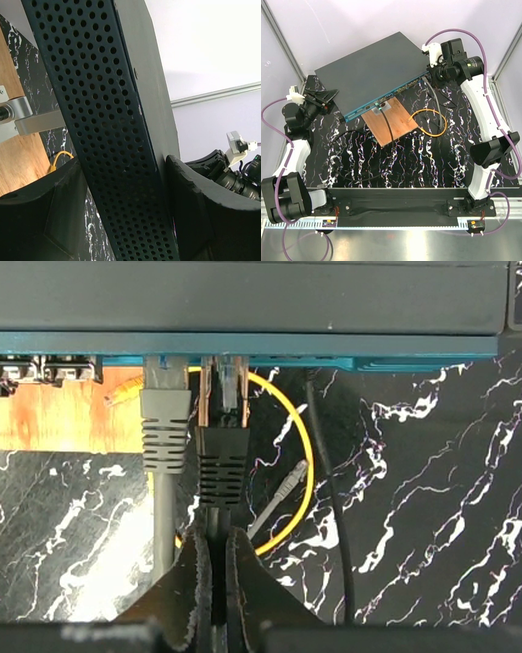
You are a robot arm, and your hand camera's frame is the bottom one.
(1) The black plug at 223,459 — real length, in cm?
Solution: 2.3 centimeters
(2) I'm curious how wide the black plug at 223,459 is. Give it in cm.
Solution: 1.2 centimeters
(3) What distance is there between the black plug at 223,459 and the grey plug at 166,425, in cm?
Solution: 1.8 centimeters
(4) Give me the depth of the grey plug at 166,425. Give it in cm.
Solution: 12.5 centimeters
